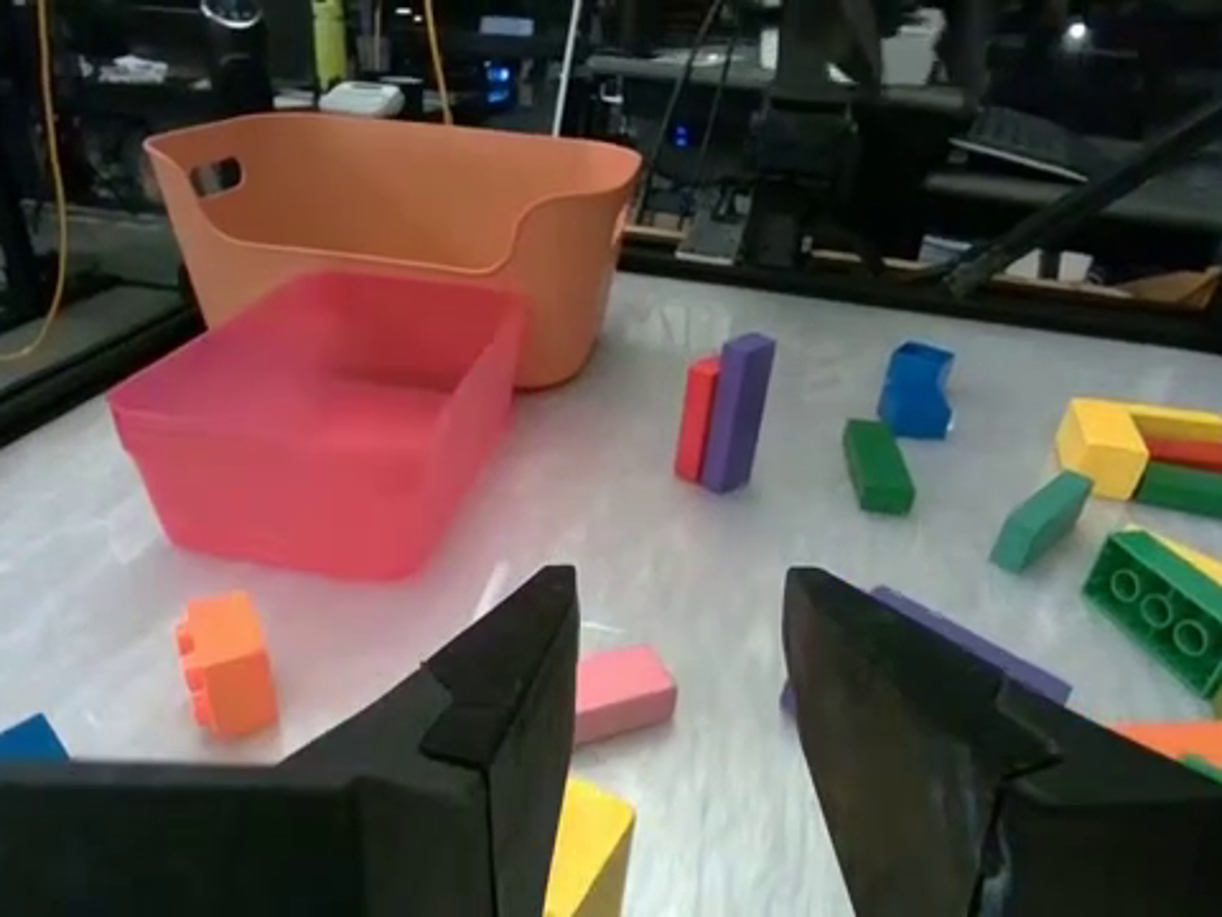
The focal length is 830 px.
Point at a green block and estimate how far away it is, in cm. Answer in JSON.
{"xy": [1195, 625], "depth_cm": 30.7}
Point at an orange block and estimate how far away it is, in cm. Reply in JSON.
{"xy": [222, 650], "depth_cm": 24.8}
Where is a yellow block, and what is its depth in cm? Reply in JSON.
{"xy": [594, 818], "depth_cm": 16.9}
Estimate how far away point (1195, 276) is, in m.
0.819
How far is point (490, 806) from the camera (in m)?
0.062
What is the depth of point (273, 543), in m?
0.321
